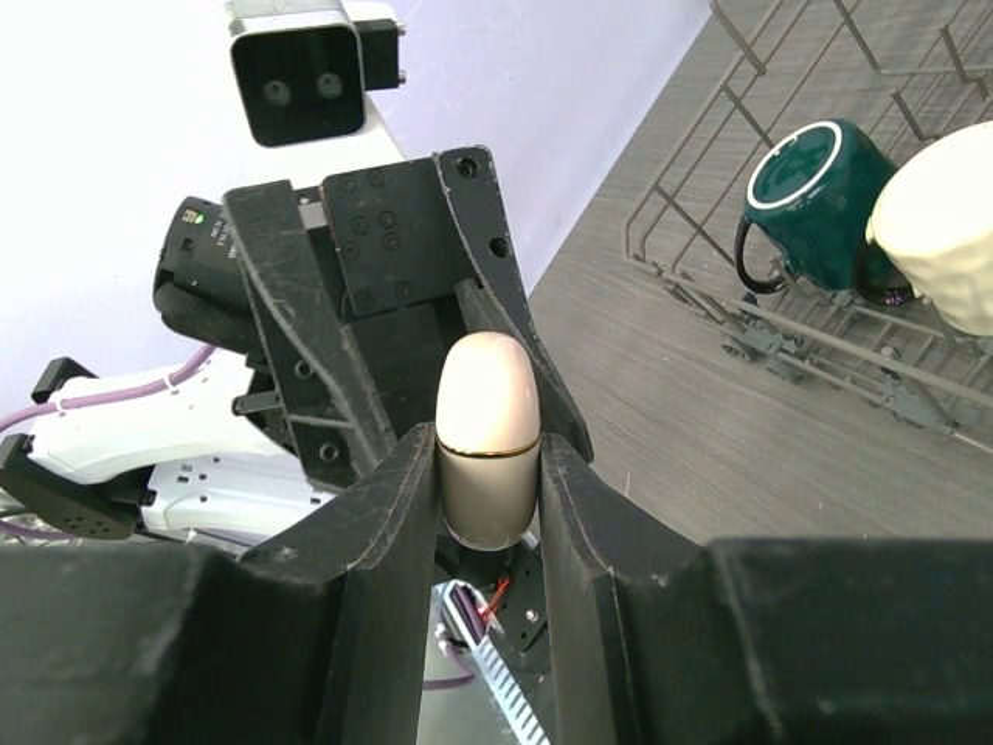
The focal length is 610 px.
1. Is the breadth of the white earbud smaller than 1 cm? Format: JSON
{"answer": false}
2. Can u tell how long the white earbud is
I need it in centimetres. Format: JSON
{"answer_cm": 4.8}
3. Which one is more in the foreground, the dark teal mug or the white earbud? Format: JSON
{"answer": "white earbud"}
